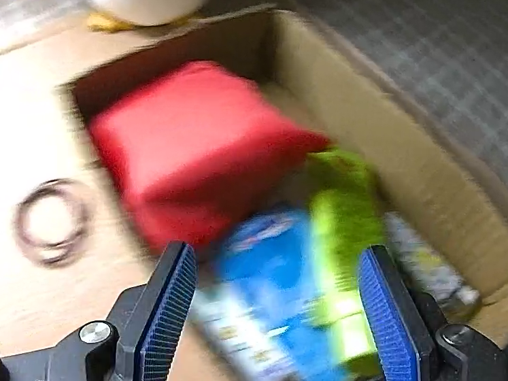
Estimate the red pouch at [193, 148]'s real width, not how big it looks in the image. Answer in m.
0.091 m
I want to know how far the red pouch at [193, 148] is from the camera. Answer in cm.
20.3 cm
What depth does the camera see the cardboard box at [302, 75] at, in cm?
30.2 cm
